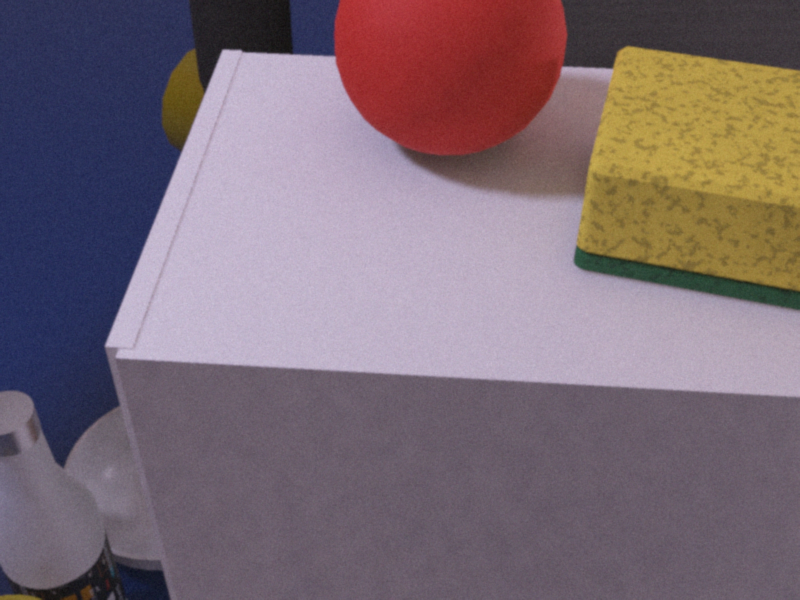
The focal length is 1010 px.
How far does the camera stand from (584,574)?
1.053 ft

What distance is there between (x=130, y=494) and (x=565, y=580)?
504 mm

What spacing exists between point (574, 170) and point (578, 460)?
3.98 inches

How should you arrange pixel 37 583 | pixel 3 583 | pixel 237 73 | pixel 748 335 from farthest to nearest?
1. pixel 3 583
2. pixel 37 583
3. pixel 237 73
4. pixel 748 335

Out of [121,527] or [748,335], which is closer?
[748,335]

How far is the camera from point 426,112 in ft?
0.993

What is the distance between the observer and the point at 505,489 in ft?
0.966

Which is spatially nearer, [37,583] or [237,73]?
[237,73]

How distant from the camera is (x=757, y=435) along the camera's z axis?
271 mm

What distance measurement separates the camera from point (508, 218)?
0.314m

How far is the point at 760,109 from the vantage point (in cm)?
29.3

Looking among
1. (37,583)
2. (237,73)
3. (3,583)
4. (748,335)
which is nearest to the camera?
(748,335)

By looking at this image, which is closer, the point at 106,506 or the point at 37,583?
the point at 37,583

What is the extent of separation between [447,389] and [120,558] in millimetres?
469

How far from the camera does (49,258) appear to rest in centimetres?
96.3

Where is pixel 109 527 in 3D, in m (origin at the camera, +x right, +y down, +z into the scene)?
(-0.208, 0.163, 0.726)

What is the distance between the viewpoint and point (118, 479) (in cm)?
75.7

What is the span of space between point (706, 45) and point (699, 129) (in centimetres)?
34.0

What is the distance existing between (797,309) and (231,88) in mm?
208

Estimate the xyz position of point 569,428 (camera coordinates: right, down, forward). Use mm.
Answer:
(46, 35, 275)

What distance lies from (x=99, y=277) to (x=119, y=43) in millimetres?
450

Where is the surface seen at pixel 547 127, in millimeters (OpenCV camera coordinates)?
(51, -60, 352)

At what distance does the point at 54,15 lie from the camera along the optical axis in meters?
1.324
